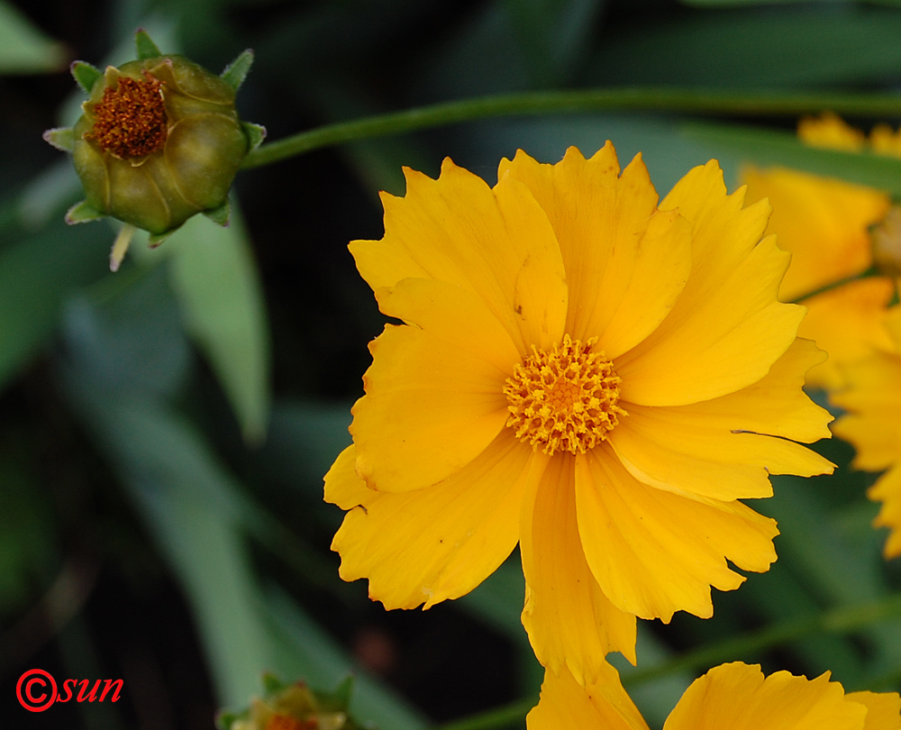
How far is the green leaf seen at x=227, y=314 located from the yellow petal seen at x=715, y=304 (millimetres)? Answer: My estimate is 77 mm.
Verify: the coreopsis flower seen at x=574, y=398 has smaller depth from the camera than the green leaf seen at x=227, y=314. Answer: yes
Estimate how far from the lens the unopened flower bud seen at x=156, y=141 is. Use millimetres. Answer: 138 mm or so.
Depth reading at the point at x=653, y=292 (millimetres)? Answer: Approximately 139 mm.
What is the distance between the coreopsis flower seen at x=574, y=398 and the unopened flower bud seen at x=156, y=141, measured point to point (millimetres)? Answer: ~51 mm
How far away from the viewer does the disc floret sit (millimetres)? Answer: About 145 mm from the camera.
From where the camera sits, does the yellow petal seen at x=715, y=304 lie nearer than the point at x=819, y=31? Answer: yes
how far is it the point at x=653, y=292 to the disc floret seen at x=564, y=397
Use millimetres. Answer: Roughly 15 mm.
